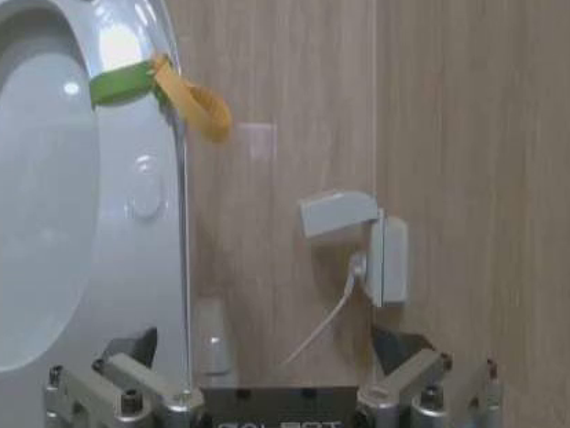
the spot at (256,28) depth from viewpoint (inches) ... 29.6
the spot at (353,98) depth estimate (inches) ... 30.0
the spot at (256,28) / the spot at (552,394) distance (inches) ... 22.4
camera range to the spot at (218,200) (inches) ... 29.7
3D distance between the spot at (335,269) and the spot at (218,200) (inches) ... 8.5
